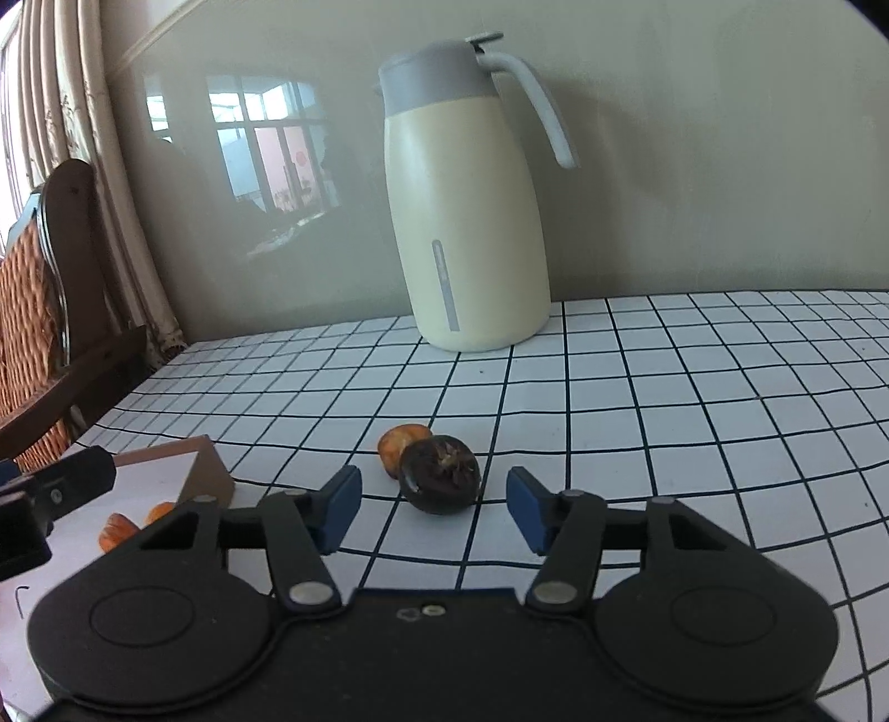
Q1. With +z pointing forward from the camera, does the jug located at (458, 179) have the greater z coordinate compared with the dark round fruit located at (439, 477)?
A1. yes

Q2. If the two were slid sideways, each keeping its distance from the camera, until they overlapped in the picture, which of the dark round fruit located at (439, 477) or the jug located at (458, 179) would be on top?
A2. the dark round fruit

